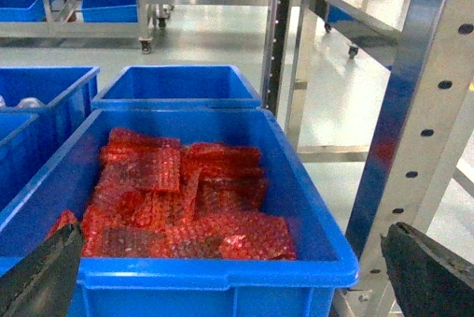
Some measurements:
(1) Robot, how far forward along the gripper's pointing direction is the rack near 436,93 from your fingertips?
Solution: 0.252 m
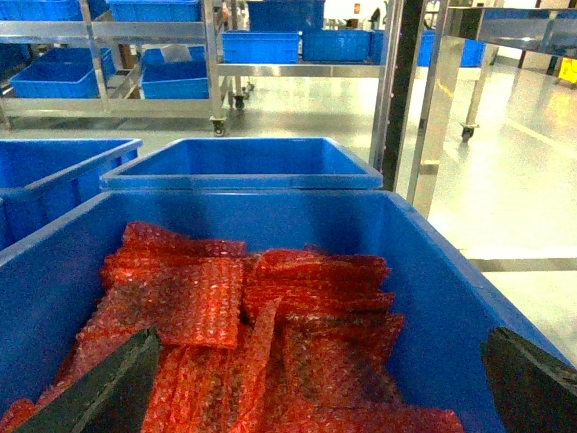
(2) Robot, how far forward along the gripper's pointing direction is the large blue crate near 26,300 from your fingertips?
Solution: 0.162 m
